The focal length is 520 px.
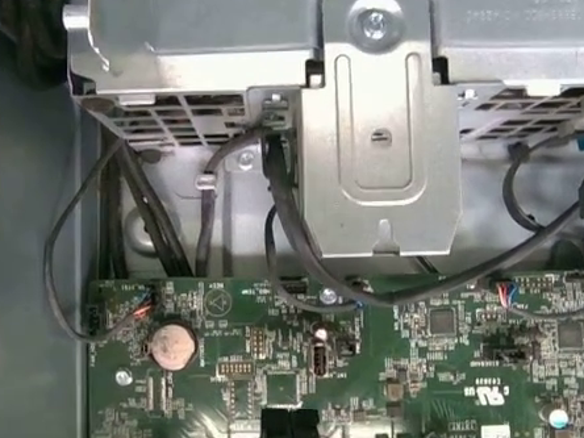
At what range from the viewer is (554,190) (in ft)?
0.865

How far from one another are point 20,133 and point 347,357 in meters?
0.164

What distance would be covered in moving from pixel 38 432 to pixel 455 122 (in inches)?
7.13

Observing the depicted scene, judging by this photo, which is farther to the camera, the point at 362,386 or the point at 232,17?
the point at 362,386

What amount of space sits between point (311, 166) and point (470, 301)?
0.124 metres

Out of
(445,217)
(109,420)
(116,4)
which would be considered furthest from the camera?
(109,420)

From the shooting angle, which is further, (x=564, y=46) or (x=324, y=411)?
(x=324, y=411)

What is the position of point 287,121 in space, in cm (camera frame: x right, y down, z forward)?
(-0.2, -3.5, 18.9)

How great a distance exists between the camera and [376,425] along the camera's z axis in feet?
0.779

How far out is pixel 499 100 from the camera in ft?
0.616

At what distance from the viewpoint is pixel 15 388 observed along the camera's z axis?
0.550 ft

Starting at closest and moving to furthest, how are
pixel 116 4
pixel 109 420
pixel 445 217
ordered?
pixel 116 4, pixel 445 217, pixel 109 420

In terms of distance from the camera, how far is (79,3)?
0.340ft

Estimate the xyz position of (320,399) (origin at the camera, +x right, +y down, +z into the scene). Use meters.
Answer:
(0.013, 0.082, 0.237)

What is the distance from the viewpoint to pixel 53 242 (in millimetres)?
197

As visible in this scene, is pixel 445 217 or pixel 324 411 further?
pixel 324 411

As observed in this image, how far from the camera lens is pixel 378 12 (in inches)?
6.50

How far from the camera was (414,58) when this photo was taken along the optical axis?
16.5 cm

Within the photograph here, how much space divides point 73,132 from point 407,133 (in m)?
0.147

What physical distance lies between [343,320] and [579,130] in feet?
0.428

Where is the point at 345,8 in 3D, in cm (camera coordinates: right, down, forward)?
(1.6, -6.6, 16.5)

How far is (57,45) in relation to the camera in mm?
161

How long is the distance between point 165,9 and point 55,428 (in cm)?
16.4
